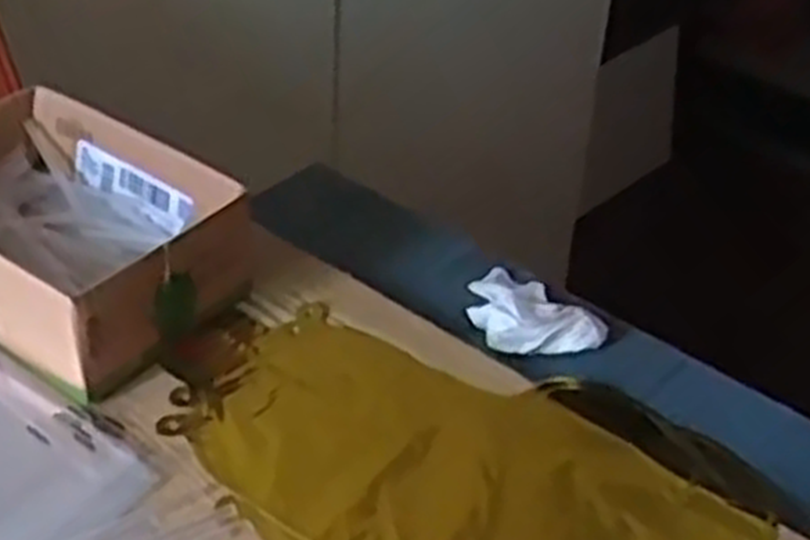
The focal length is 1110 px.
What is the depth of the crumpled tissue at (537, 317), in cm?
63.7
